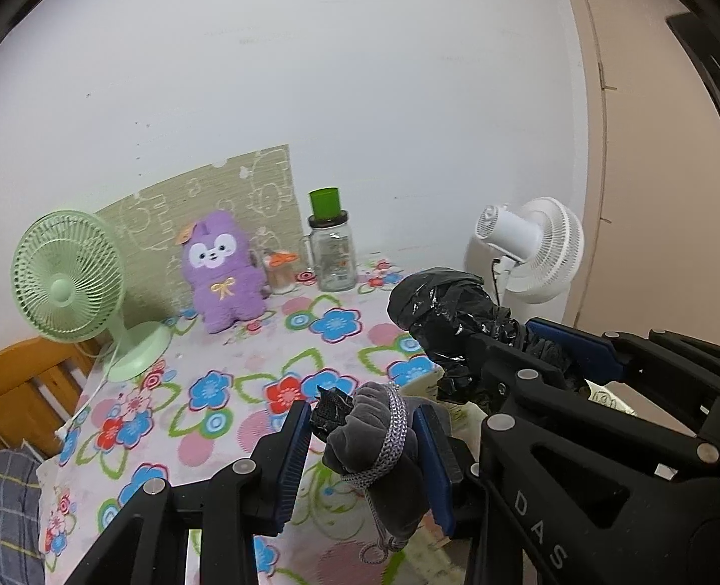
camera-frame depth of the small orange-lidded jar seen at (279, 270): 57.7 centimetres
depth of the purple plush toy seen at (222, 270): 49.9 centimetres
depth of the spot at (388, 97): 59.0 centimetres
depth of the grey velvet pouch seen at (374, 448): 9.4 centimetres
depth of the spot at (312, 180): 61.6 centimetres
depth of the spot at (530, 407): 6.9 centimetres
